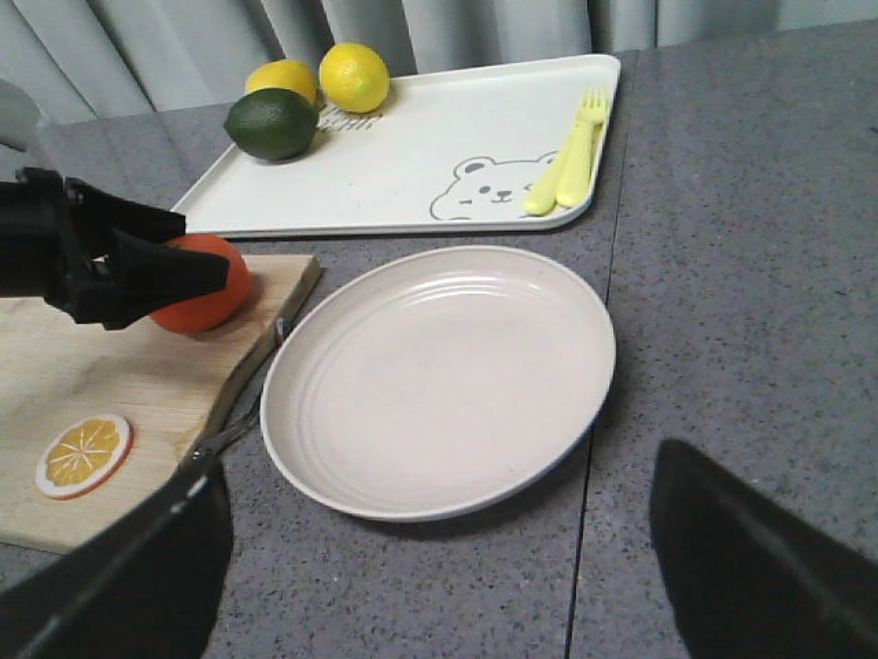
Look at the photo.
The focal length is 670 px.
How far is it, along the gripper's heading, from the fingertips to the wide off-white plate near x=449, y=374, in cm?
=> 25.4 centimeters.
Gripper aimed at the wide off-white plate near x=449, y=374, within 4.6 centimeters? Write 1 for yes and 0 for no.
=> 0
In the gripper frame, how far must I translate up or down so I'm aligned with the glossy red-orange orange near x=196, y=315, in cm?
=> Down: 8.4 centimeters.
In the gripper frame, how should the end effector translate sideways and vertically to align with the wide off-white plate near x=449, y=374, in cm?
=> Right: 0.6 centimeters; down: 9.8 centimeters.
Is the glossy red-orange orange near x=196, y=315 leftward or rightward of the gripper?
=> Left.
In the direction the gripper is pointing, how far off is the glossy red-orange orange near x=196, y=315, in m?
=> 0.318 meters.
